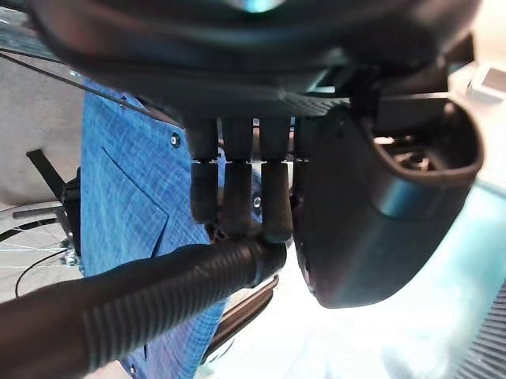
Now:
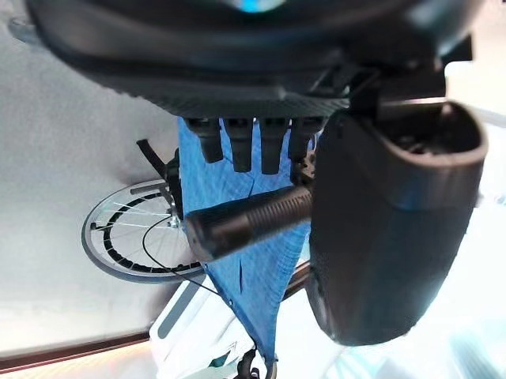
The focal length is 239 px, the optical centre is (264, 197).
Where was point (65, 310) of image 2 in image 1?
hidden
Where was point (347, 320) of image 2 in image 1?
on the gripper
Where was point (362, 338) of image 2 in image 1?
on the gripper
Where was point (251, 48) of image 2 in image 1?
on the gripper
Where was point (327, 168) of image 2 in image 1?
on the gripper
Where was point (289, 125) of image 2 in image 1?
on the gripper
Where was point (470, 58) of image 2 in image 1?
on the gripper
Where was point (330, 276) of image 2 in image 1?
on the gripper
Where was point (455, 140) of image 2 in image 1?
on the gripper
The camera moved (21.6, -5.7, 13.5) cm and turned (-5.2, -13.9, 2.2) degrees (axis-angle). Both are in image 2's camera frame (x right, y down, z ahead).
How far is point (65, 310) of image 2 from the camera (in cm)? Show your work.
In image 1: hidden, so can't triangulate
Estimated depth ≈ 92.7 cm
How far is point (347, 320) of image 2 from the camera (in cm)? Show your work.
In image 1: it moves with the camera, so can't triangulate
Estimated depth ≈ 7.2 cm
